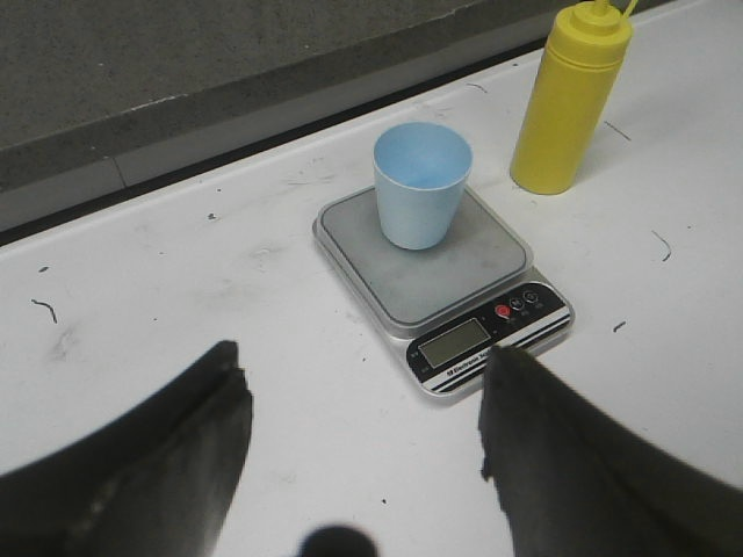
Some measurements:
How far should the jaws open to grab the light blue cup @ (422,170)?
approx. 0.066 meters
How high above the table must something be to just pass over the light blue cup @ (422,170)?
approx. 0.122 meters
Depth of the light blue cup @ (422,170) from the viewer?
approx. 0.469 meters
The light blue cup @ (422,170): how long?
approx. 0.099 meters
